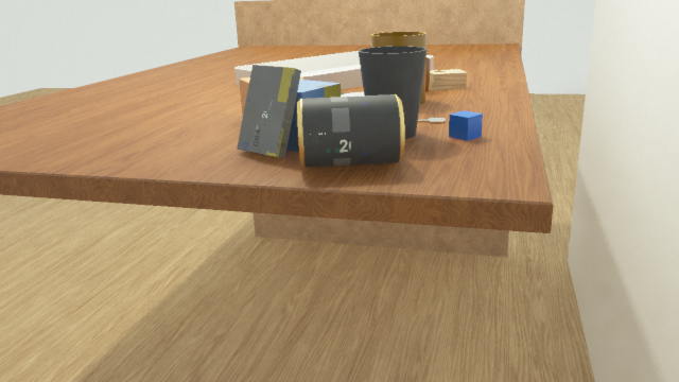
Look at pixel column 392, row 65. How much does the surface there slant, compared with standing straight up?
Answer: 7°
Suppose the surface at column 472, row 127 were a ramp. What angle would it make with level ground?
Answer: 90°
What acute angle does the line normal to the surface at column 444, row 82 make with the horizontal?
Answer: 0°
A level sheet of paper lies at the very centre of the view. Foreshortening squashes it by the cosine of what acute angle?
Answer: 70°
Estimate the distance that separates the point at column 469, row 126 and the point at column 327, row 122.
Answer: 211 mm
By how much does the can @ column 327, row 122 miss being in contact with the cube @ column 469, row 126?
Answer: 100 mm
